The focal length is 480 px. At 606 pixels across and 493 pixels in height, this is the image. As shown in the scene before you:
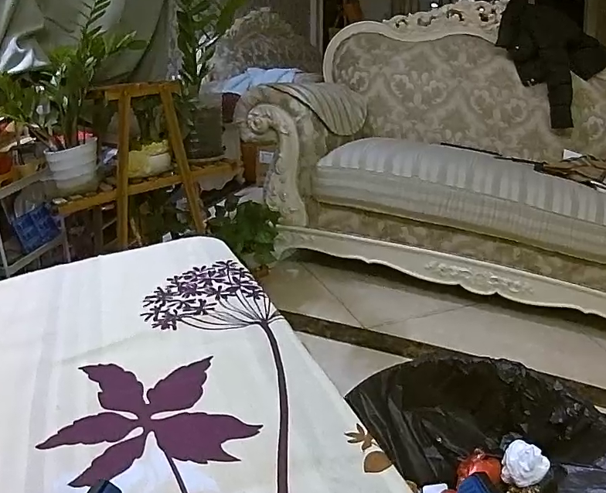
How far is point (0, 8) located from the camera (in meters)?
1.04

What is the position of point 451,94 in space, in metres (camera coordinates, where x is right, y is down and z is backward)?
(0.644, -0.702, -1.974)

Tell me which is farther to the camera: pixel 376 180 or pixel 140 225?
pixel 376 180

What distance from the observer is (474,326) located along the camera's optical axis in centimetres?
150.4

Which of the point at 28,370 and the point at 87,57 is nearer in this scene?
the point at 28,370

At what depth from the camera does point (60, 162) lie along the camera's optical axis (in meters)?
1.15

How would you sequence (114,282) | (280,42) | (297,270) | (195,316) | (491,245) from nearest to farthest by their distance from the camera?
(195,316)
(114,282)
(491,245)
(297,270)
(280,42)

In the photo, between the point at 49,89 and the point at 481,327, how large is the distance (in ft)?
4.95

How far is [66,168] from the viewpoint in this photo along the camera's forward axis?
3.804 feet

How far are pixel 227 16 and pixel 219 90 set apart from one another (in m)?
1.39

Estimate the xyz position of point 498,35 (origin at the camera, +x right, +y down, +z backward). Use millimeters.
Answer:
(858, -990, -1866)

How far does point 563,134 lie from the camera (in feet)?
5.93

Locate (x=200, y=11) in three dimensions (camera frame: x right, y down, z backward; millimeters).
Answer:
(-288, -718, -1274)

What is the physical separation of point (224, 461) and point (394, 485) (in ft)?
0.30

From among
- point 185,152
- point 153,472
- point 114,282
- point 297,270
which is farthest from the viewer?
point 297,270

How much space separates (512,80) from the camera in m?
1.86

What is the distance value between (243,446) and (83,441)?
99 mm

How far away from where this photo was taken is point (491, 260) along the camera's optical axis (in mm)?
1532

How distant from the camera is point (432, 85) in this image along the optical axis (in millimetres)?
1999

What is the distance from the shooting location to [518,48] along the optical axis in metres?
1.82

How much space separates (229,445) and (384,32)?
7.461 feet

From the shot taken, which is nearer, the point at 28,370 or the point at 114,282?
the point at 28,370

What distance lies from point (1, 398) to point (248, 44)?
341.2cm
